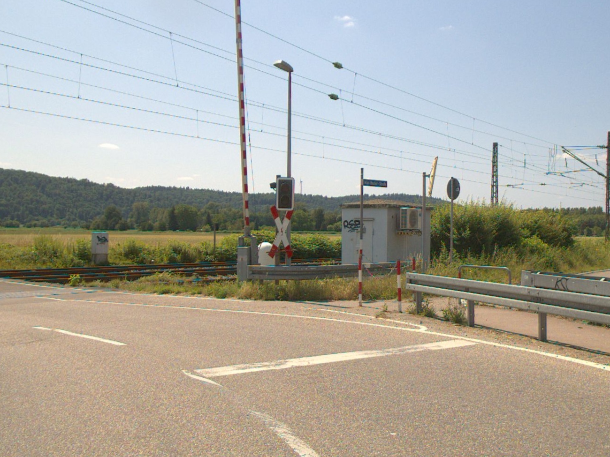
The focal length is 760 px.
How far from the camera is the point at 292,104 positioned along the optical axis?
786 inches

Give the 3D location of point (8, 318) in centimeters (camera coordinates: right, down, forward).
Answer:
(-544, 157, 1444)

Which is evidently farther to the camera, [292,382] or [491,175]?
[491,175]

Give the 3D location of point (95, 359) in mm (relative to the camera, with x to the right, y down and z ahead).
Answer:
(-2502, 1495, 9309)

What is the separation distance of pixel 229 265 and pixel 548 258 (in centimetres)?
1630

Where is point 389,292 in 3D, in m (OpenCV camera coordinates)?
(2.00, 1.44, 17.83)

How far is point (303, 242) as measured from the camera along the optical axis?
165 feet

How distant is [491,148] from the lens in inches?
2986

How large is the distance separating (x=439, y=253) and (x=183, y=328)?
16.2 m

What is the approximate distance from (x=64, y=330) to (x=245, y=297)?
21.6 ft

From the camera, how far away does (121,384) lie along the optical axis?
770cm

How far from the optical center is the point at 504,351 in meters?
9.26

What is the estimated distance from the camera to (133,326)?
41.5 ft

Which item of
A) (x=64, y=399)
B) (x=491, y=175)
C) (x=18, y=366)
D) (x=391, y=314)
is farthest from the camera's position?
(x=491, y=175)

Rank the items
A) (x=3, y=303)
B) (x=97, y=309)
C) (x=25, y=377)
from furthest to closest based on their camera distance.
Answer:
(x=3, y=303)
(x=97, y=309)
(x=25, y=377)

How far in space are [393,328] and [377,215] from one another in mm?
11138

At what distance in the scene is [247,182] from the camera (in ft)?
63.7

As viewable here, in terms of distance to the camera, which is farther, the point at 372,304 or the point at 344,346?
the point at 372,304

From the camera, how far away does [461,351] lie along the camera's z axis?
9.42 m

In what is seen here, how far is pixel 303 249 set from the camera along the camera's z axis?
4933cm

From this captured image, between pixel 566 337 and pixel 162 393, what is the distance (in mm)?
5889

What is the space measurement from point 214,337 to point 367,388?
164 inches

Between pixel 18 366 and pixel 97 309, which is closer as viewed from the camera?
pixel 18 366
